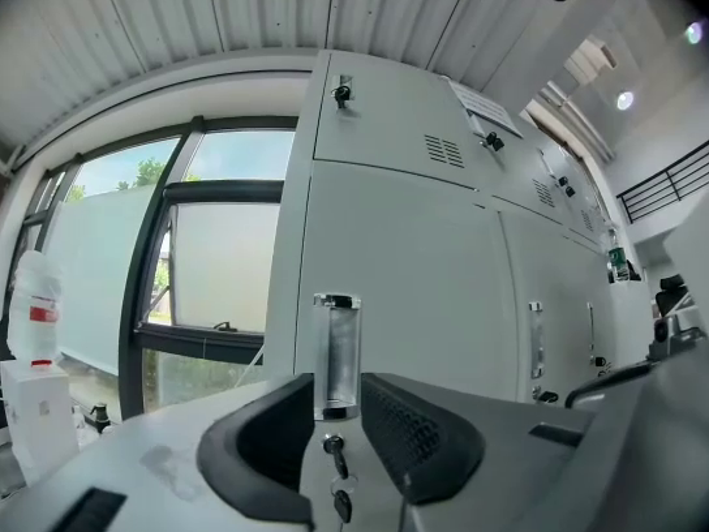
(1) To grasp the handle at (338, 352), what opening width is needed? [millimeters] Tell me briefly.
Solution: The handle at (338, 352) is approximately 39 mm in width.
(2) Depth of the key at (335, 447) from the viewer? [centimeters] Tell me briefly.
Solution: Looking through the camera, the key at (335, 447) is about 13.3 cm away.
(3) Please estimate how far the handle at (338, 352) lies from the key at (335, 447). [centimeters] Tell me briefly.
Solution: The distance separating the handle at (338, 352) and the key at (335, 447) is roughly 8.2 cm.
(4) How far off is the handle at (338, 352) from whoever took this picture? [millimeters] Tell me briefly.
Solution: The z-distance from the camera to the handle at (338, 352) is 162 mm.
